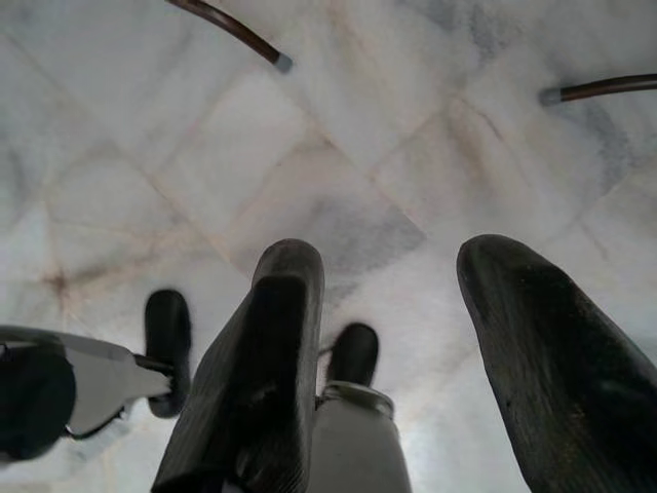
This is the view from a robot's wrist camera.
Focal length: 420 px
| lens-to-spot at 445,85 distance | 67.1 cm |
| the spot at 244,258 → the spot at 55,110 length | 39.9 cm |
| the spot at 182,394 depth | 63.1 cm |
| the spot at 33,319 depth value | 66.7 cm |
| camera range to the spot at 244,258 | 66.2 cm |
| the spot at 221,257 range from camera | 66.3 cm |
